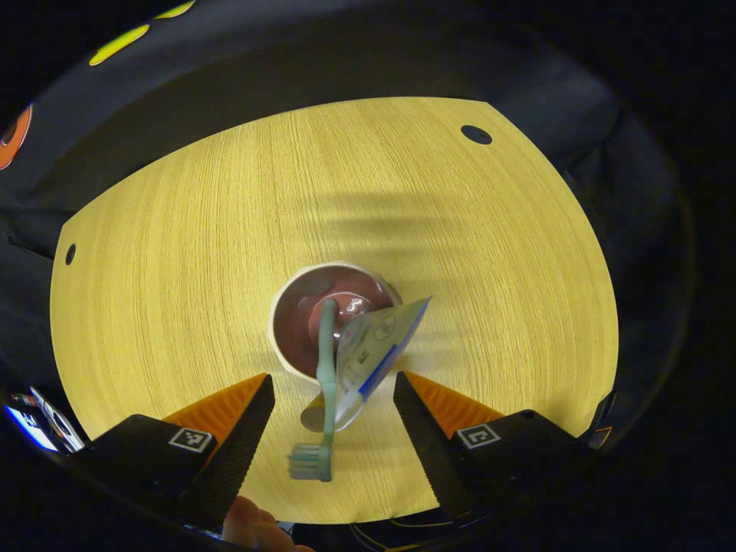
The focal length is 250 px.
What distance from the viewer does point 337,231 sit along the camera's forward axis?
24.7cm

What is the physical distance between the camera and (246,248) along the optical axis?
0.773ft

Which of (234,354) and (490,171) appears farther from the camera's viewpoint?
(490,171)

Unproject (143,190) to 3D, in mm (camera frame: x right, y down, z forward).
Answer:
(-363, -169, 253)

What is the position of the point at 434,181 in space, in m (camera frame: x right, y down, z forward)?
(0.082, -0.127, 0.266)

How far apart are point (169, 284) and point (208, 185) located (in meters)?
0.156

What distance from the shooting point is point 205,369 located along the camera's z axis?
204 mm

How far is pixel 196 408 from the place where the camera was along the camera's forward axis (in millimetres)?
76

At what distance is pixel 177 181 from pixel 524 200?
49.8 centimetres

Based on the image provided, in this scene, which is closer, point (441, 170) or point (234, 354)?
point (234, 354)

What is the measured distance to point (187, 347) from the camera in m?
0.207

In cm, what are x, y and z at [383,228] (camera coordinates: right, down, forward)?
(1.7, -5.6, 25.0)

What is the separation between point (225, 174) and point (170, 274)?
16.5 centimetres

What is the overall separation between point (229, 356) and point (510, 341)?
30.5 centimetres

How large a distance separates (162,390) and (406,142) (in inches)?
18.64

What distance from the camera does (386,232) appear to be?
250mm

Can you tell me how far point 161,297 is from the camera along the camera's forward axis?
21.5cm

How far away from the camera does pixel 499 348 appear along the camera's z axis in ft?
0.761

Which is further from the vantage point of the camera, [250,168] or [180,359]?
[250,168]

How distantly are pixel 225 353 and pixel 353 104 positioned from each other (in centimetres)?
42.4

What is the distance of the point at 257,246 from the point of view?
9.33 inches
